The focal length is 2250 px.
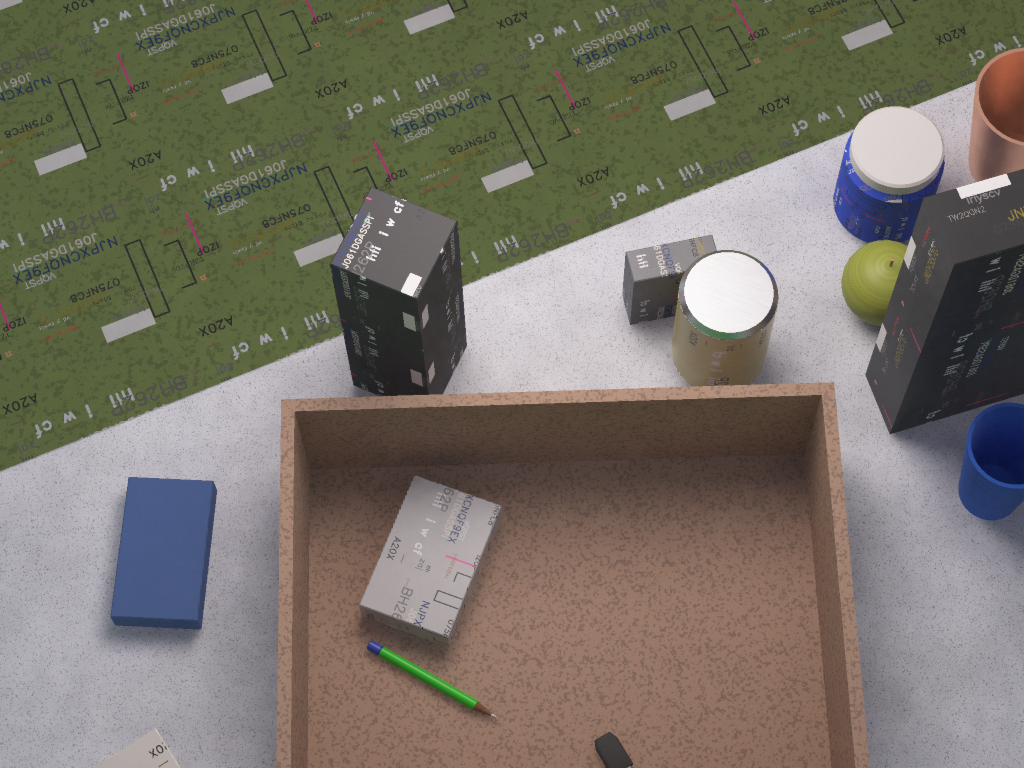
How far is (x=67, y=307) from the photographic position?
2552 mm

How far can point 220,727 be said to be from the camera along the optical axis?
1.66m

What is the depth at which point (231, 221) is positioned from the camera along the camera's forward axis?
2593mm

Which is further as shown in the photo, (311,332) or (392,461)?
(311,332)

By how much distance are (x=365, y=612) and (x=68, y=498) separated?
0.25m

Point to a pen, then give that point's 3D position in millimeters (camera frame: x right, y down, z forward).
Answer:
(427,678), at (-62, 217, 1658)

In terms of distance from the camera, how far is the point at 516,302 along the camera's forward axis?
1789 mm

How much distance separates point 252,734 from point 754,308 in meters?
0.48

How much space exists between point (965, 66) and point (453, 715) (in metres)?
1.32

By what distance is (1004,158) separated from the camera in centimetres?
175.3

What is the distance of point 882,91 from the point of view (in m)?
2.65

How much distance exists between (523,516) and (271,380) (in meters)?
0.23

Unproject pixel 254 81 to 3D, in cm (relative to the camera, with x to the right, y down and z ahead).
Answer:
(-30.5, -35.8, 266.6)

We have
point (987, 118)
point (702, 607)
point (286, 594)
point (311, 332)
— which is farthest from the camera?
point (311, 332)

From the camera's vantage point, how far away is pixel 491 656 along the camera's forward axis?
1672 millimetres

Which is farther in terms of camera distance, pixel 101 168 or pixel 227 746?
pixel 101 168

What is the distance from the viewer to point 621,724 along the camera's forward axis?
1650 millimetres

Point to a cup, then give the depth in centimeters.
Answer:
(997,459), 171.7 centimeters

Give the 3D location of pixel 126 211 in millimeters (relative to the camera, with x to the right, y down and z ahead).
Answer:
(-445, -199, 2600)
